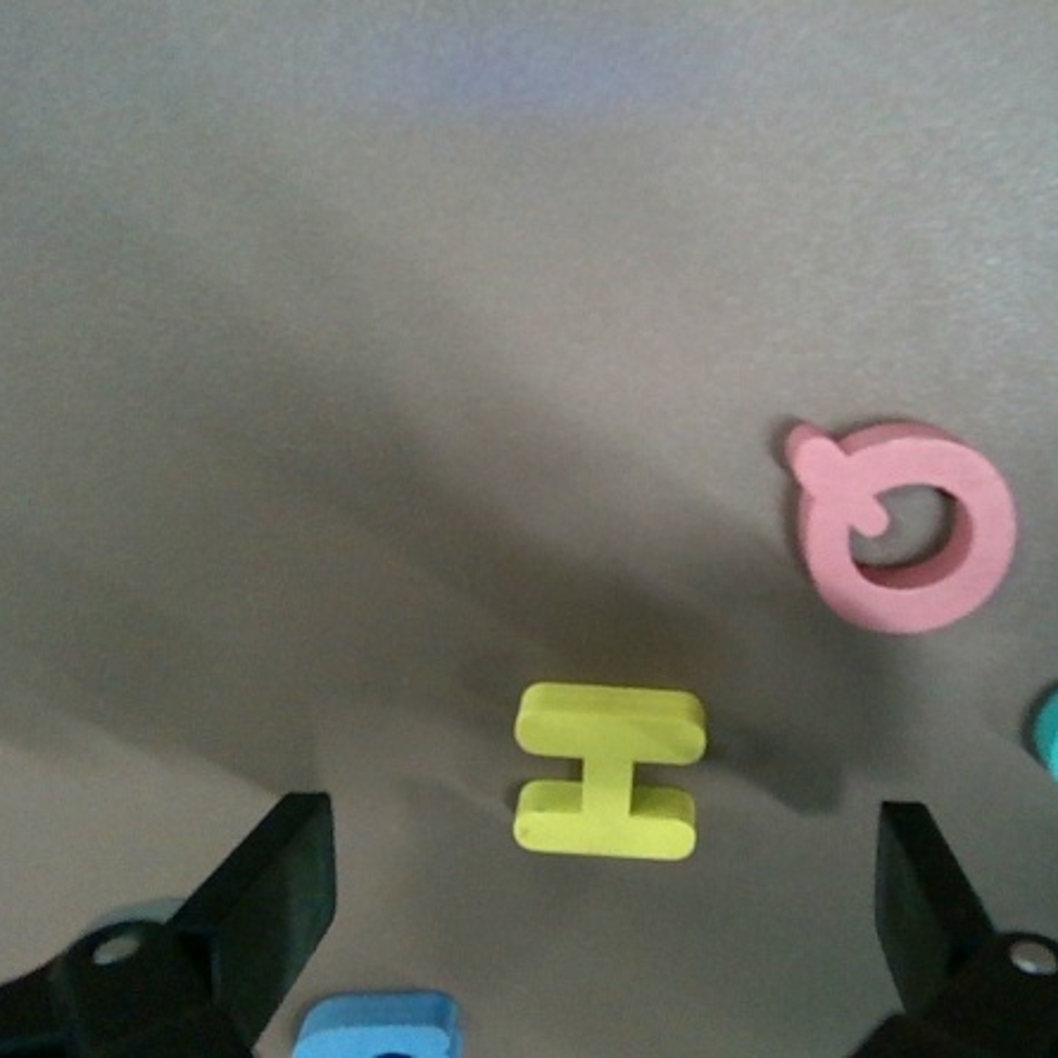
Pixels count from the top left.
Give your best guess for how wide the pink round letter at [845, 476] is. (in mm) Answer in JSON.
Answer: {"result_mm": 33}
